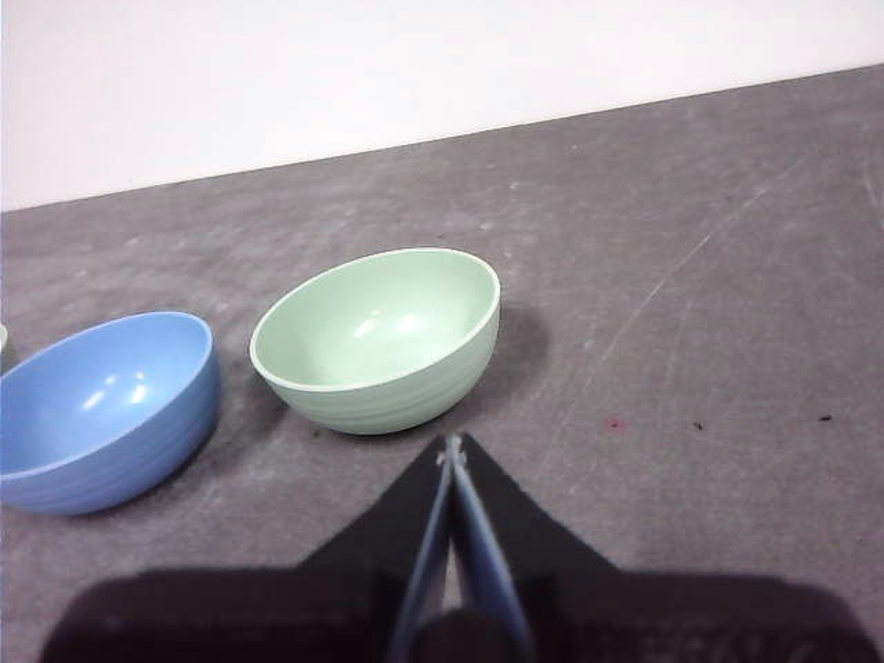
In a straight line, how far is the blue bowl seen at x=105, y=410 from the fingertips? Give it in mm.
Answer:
336
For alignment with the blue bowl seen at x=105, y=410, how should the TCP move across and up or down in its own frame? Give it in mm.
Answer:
213 left, then 113 down
